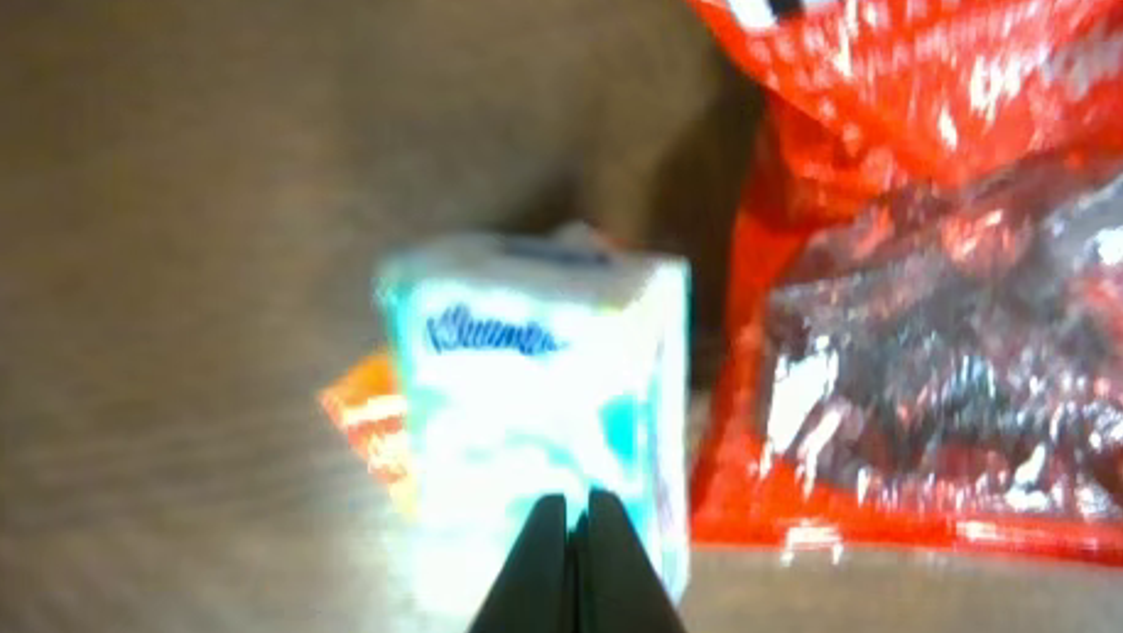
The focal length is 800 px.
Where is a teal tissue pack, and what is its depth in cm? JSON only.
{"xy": [538, 322], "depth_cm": 13.1}
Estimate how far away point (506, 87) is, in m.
0.178
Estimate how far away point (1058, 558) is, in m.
0.143
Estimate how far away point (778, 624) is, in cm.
20.3
